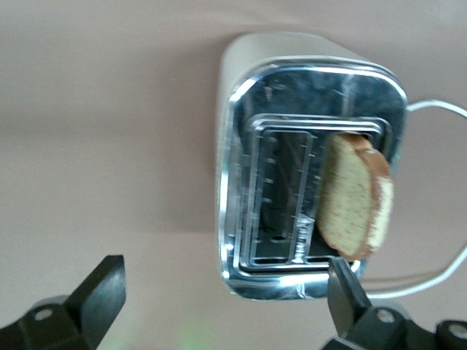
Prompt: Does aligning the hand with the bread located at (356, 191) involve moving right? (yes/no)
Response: yes

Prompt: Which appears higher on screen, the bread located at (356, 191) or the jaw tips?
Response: the bread located at (356, 191)

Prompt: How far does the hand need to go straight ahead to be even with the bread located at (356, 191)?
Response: 11.3 centimeters

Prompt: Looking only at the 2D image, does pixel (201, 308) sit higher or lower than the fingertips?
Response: lower

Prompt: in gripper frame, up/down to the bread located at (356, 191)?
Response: up by 0.5 centimeters

